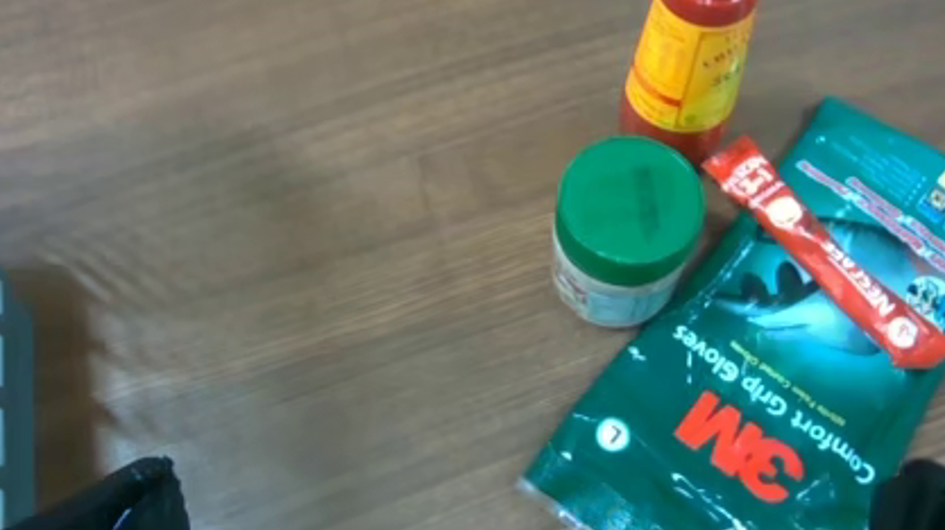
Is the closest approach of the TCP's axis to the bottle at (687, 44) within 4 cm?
No.
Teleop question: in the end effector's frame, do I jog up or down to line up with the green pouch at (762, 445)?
Down.
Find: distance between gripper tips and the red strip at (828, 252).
33.0 cm.
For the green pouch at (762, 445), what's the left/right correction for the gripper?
Right: 10.4 cm.
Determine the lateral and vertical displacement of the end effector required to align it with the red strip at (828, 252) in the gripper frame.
Right: 15.1 cm, down: 10.6 cm.
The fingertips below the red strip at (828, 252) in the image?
Yes.
